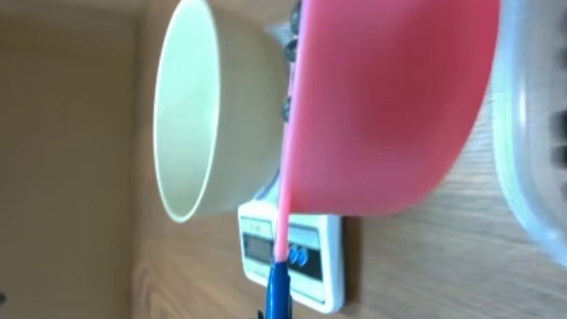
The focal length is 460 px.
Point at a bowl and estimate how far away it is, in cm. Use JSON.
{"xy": [224, 70], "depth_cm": 27.7}
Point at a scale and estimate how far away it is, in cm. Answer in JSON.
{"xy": [316, 251], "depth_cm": 32.7}
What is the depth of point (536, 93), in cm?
13.8
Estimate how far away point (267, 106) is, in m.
0.301
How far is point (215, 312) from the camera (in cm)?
57.1
